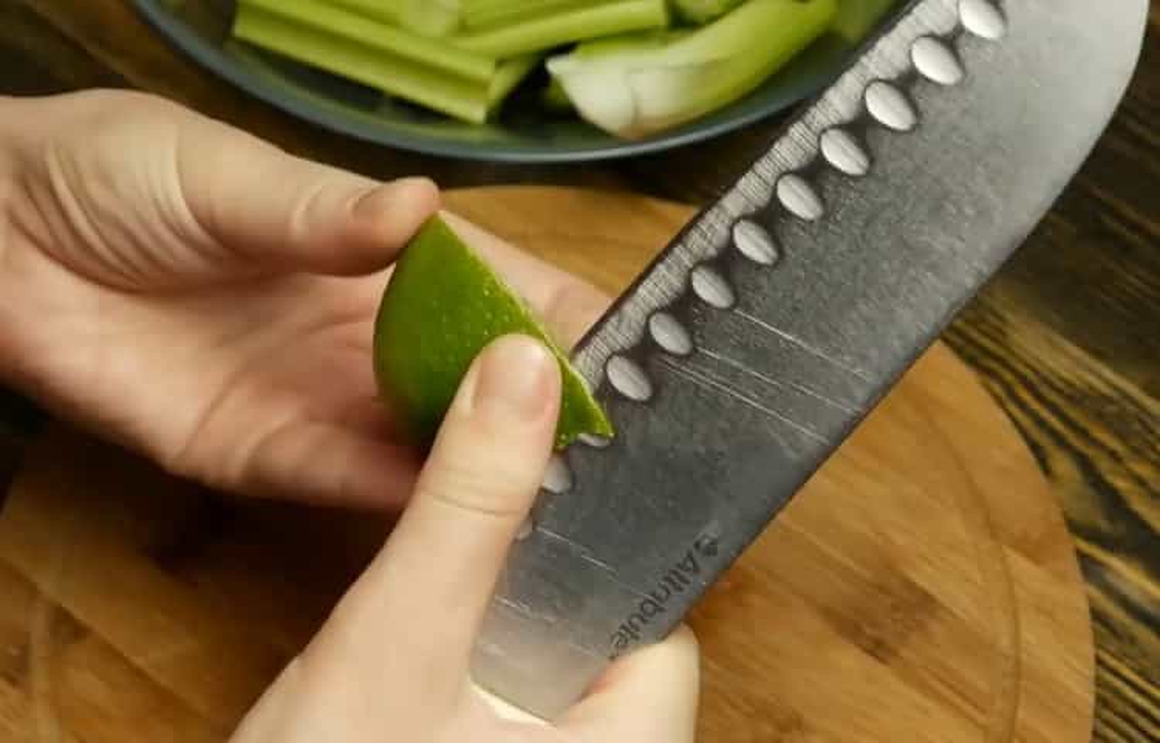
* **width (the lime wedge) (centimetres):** 2.9
